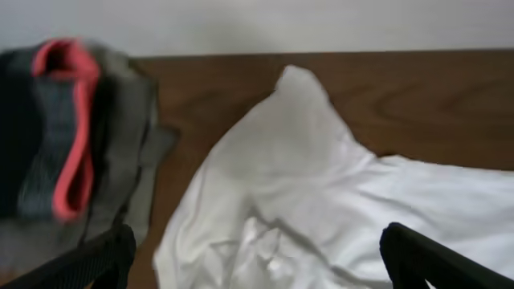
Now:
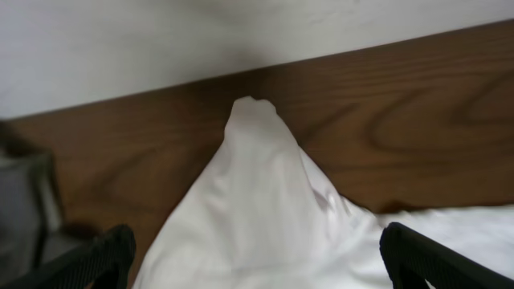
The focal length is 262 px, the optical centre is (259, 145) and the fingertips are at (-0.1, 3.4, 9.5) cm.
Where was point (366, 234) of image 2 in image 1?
[367, 165]
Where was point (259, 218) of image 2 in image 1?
[291, 142]
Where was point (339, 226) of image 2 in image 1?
[347, 156]
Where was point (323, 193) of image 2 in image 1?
[339, 134]
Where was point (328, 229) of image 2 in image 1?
[339, 156]
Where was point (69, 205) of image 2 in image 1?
[163, 114]
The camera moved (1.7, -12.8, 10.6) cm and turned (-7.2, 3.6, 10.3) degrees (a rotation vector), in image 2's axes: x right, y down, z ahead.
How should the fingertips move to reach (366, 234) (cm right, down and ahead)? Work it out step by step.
Same point in image 1: (367, 165)
Lens distortion: small
Without the rotation = (367, 165) rotated by (7.2, -3.6, -10.3) degrees = (347, 114)
Parallax in y = 114 - 234 = -120 px
Pixels from centre = 114 - 145 = -31 px
Depth = (focal length * move down - pixels from centre * move ahead) / parallax = (262 * (-12.8) - (-31) * 10.6) / (-120) = (-3353.6 - (-328.6)) / (-120) = -3025 / (-120) = 25.2 cm
Right of the camera = (x - centre x) * depth / focal length = (366 - 259) * 25.2 / 262 = 10.3 cm
Down from the camera = (y - centre y) * depth / focal length = (234 - 145) * 25.2 / 262 = 8.6 cm
From the fingertips = (right, down, depth) - fingertips = (10.3, 8.6, 25.2) - (-0.1, 3.4, 9.5) = (10.4, 5.2, 15.7) cm
Between the fingers? no
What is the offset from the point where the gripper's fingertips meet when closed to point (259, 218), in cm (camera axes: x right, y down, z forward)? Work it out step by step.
Same point in image 1: (291, 142)
Lens distortion: small
Without the rotation = (291, 142) rotated by (7.2, -3.6, -10.3) degrees = (271, 105)
Parallax in y = 105 - 218 = -113 px
Pixels from centre = 105 - 145 = -40 px
Depth = (focal length * move down - pixels from centre * move ahead) / parallax = (262 * (-12.8) - (-40) * 10.6) / (-113) = (-3353.6 - (-424)) / (-113) = -2929.6 / (-113) = 25.9 cm
Right of the camera = (x - centre x) * depth / focal length = (259 - 259) * 25.9 / 262 = 0.0 cm
Down from the camera = (y - centre y) * depth / focal length = (218 - 145) * 25.9 / 262 = 7.2 cm
From the fingertips = (right, down, depth) - fingertips = (0.0, 7.2, 25.9) - (-0.1, 3.4, 9.5) = (0.1, 3.8, 16.4) cm
Between the fingers? no
